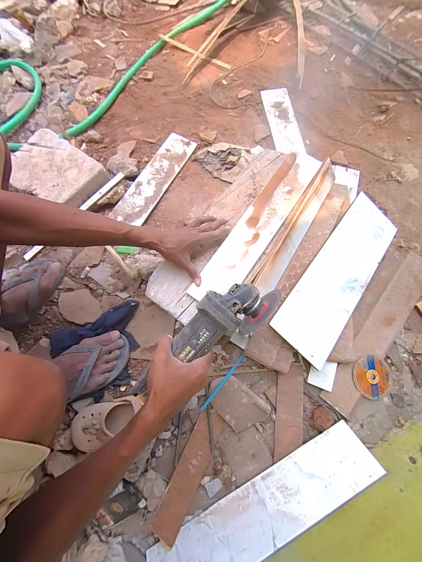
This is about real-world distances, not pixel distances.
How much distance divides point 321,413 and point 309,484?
131mm

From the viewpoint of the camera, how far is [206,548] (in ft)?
1.309

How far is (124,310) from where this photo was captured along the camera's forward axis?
518mm

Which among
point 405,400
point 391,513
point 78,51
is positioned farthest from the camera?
point 78,51

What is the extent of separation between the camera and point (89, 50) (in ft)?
2.684

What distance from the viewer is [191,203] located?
0.639m

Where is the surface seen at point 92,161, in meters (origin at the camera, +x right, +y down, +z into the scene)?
(-0.338, -0.343, 0.587)

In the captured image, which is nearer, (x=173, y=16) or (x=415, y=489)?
(x=415, y=489)

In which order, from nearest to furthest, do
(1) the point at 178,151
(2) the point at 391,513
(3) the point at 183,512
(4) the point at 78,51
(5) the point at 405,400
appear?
1. (2) the point at 391,513
2. (3) the point at 183,512
3. (5) the point at 405,400
4. (1) the point at 178,151
5. (4) the point at 78,51

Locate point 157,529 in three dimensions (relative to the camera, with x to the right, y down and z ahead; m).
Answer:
(-0.110, 0.513, 0.424)

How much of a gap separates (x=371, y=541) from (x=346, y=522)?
4.4cm

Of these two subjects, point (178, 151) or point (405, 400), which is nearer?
point (405, 400)

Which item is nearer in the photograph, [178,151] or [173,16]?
[178,151]

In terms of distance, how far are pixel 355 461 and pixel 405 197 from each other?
0.750 m

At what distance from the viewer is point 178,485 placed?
0.449 metres

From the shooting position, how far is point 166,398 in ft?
0.928

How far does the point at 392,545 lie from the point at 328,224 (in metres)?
0.594

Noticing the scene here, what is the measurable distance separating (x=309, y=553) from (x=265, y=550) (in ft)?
0.265

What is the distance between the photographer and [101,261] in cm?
57.1

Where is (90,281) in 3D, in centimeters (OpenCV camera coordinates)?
(-32.9, 0.2, 56.3)

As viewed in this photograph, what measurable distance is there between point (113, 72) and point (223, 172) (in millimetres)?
601

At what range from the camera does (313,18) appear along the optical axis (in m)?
0.819

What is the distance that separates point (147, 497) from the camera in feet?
1.418
